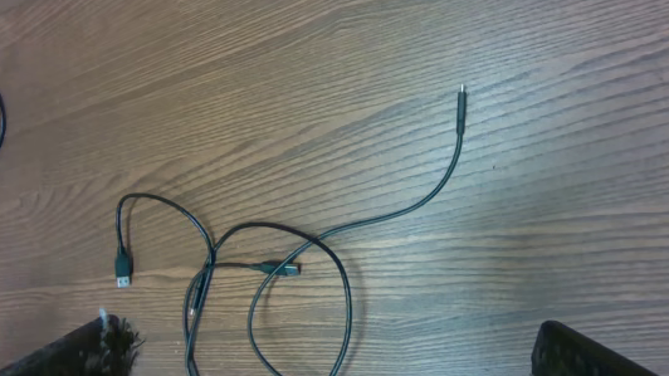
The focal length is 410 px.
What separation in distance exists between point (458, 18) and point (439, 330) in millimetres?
270

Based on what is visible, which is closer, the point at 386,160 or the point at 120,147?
the point at 386,160

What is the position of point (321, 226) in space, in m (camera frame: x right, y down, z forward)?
(-0.013, 0.038, 0.395)

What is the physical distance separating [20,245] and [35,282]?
56 mm

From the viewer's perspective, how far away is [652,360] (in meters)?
0.301

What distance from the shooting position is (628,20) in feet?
0.997

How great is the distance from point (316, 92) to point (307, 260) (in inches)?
6.45

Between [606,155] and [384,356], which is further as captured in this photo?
[384,356]

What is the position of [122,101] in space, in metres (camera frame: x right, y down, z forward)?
(-0.251, -0.103, 0.484)

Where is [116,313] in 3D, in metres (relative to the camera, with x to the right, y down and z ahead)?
(-0.264, 0.152, 0.491)

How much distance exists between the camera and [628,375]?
6.6 centimetres

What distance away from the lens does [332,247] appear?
0.391m

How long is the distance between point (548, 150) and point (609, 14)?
11.1cm

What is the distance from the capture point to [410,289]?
365mm

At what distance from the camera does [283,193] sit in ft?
1.341

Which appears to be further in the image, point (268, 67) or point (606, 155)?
point (268, 67)

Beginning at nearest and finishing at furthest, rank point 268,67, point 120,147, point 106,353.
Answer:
point 106,353 < point 268,67 < point 120,147

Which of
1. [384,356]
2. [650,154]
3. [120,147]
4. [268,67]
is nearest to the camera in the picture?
[650,154]

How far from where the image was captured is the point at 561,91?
0.320 m

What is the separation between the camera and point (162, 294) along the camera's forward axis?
465mm

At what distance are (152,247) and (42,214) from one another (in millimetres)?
192

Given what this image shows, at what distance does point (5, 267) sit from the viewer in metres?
0.564

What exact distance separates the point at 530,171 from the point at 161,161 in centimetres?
38.0
